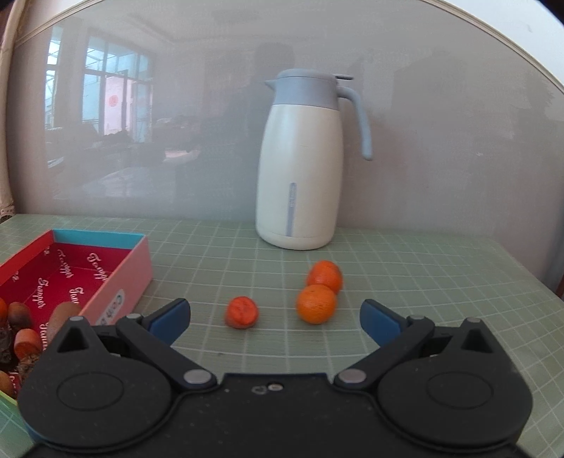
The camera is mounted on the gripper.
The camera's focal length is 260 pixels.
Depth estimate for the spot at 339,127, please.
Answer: 346 mm
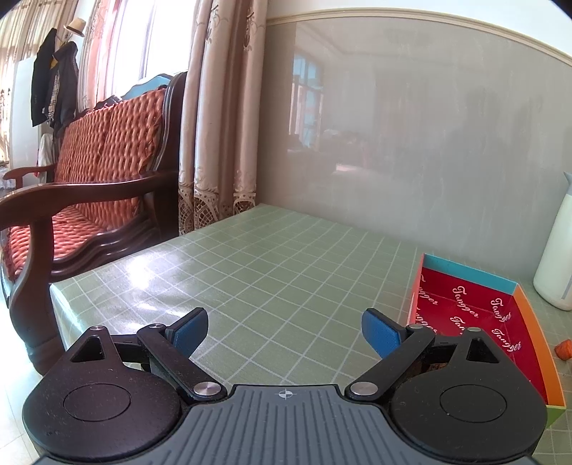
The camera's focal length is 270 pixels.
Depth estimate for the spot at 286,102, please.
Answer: 619 mm
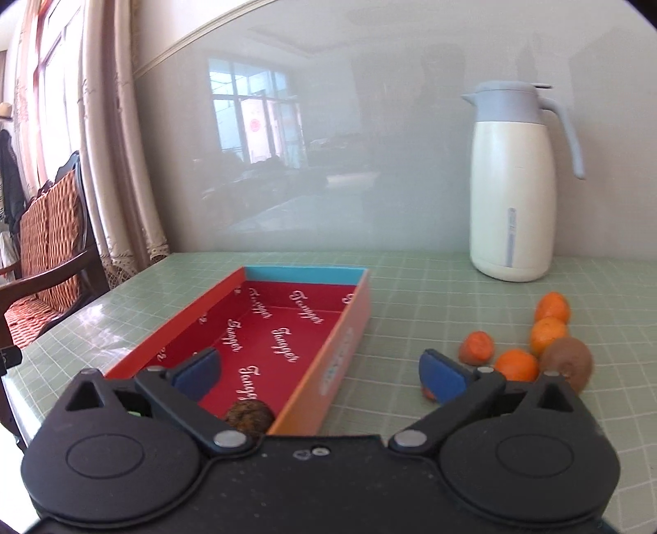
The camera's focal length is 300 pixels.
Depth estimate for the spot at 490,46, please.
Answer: 321 mm
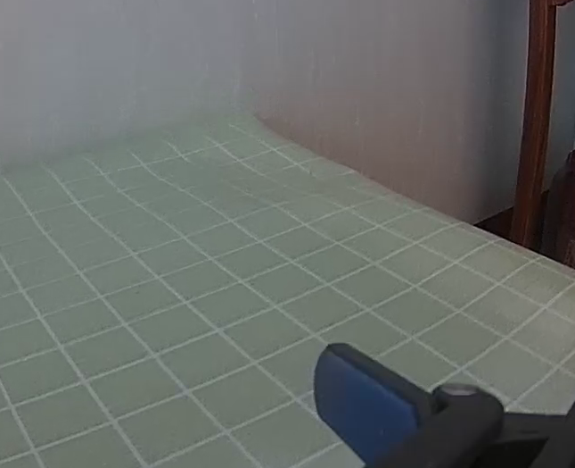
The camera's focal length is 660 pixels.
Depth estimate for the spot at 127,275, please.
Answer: 386 mm
